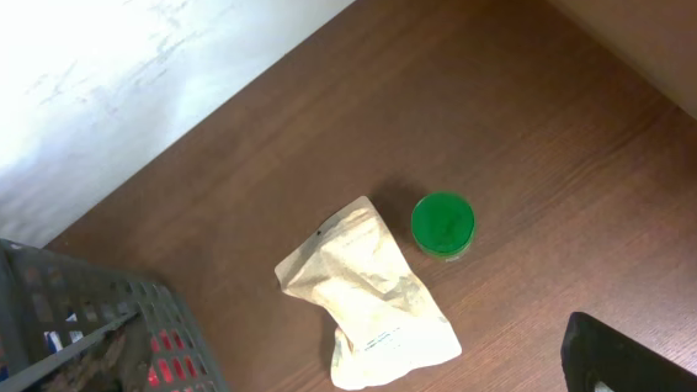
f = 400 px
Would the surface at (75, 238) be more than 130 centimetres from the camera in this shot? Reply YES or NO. NO
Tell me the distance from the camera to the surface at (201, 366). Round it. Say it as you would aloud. forty-nine centimetres
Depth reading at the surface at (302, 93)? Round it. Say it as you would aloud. sixty centimetres
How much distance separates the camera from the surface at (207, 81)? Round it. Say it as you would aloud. fifty-eight centimetres
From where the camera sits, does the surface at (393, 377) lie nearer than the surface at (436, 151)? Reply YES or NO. YES
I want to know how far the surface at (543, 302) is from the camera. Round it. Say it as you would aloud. forty-four centimetres
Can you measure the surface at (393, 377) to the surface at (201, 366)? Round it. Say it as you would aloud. twenty-three centimetres
